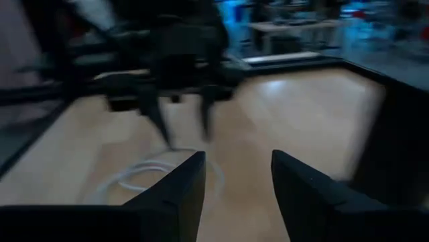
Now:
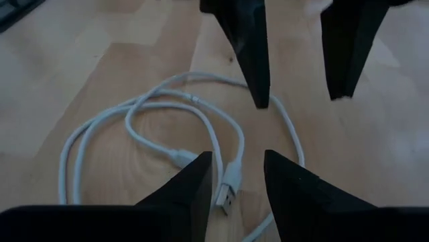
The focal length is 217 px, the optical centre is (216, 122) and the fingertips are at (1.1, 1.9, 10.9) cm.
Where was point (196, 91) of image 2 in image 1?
[160, 158]
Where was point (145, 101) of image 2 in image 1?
[132, 169]
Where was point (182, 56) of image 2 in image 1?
[148, 142]
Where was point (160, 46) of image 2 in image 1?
[133, 139]
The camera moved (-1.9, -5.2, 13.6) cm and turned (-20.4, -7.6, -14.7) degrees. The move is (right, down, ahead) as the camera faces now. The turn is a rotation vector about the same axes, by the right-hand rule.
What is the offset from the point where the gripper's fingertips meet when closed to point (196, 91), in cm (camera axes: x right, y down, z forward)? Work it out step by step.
Match in image 1: (160, 158)
Lens distortion: small
Corrected for the turn = (160, 158) rotated by (20.4, 7.6, 14.7) degrees = (192, 69)
Shift in y = 69 - 91 = -22 px
Pixels from centre = 69 - 122 = -53 px
Depth = (focal length * move down - pixels from centre * move ahead) / shift = (217 * (-5.2) - (-53) * 13.6) / (-22) = (-1128.4 - (-720.8)) / (-22) = -407.6 / (-22) = 18.5 cm
Right of the camera = (x - centre x) * depth / focal length = (196 - 216) * 18.5 / 217 = -1.7 cm
Down from the camera = (y - centre y) * depth / focal length = (91 - 122) * 18.5 / 217 = -2.6 cm
Offset = (right, down, depth) - fingertips = (-1.7, -2.6, 18.5) - (1.1, 1.9, 10.9) = (-2.8, -4.5, 7.6) cm
Between the fingers? no
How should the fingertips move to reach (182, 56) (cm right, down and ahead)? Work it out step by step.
Match in image 1: (148, 142)
Lens distortion: small
Corrected for the turn = (148, 142) rotated by (20.4, 7.6, 14.7) degrees = (183, 50)
Shift in y = 50 - 56 = -6 px, too small to triangulate
Estimated depth: about 21.9 cm
Right of the camera = (x - centre x) * depth / focal length = (182 - 216) * 21.9 / 217 = -3.4 cm
Down from the camera = (y - centre y) * depth / focal length = (56 - 122) * 21.9 / 217 = -6.7 cm
Offset = (right, down, depth) - fingertips = (-3.4, -6.7, 21.9) - (1.1, 1.9, 10.9) = (-4.5, -8.6, 11.0) cm
Between the fingers? no
